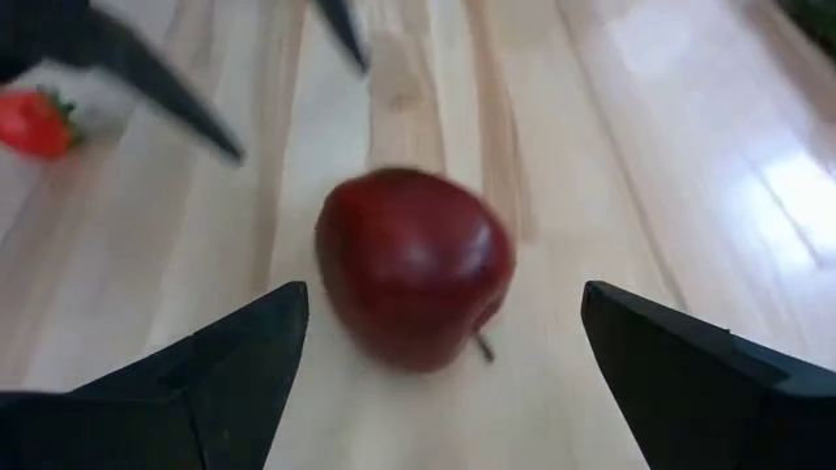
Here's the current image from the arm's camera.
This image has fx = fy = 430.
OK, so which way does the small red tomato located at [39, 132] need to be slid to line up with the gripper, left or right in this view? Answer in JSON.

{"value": "right"}

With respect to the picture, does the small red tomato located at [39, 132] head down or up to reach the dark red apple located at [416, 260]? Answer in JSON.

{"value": "down"}

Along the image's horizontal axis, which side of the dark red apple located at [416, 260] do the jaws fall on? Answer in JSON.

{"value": "right"}

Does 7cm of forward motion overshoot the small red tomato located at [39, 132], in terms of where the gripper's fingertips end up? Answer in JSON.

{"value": false}

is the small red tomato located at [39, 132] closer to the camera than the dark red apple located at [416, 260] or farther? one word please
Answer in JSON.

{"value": "farther"}

